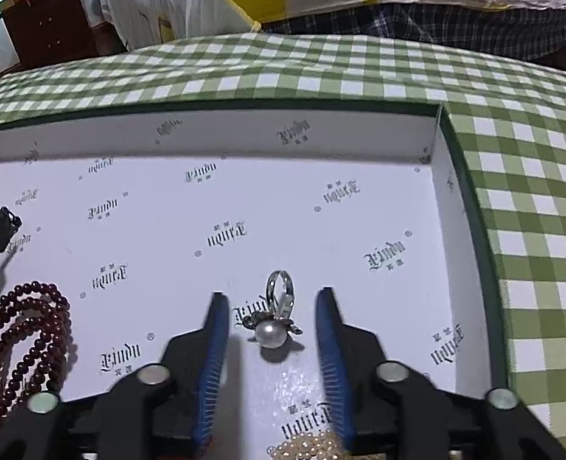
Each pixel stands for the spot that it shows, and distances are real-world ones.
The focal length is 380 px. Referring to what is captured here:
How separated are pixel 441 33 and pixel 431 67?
29.2 cm

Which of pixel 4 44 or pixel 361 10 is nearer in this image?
pixel 361 10

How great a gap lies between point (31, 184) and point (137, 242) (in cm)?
11.5

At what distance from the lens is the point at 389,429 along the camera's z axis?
0.206 feet

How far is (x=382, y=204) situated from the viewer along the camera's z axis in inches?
6.87

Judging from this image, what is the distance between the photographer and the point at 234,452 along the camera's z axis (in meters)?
0.110

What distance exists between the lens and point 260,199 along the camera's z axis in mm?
183

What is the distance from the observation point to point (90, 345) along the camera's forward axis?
0.138 m

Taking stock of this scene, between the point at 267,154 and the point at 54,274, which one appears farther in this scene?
the point at 267,154

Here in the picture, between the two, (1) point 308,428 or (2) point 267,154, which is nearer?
(1) point 308,428

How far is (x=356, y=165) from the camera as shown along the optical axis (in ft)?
0.634

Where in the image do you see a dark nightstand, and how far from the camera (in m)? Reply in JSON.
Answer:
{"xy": [51, 28], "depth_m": 1.496}

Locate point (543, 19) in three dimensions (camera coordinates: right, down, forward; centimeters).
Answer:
(61.9, -48.1, 61.0)

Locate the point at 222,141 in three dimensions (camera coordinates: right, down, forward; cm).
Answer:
(-3.4, -4.9, 20.3)

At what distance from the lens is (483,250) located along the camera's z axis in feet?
0.379

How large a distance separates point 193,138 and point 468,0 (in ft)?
1.876

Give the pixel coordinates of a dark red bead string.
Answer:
(23, 348)

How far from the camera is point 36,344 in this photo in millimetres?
131

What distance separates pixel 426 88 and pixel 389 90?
28 mm

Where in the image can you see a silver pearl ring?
[274,316]
